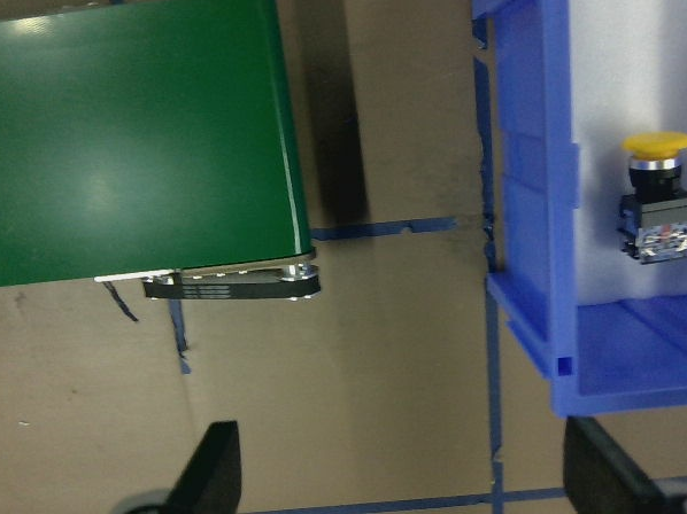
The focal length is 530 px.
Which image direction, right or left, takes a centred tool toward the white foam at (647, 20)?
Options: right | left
right
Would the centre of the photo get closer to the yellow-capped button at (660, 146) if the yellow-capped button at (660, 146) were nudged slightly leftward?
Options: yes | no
yes
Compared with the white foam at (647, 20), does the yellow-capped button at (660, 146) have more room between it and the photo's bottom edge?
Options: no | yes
no
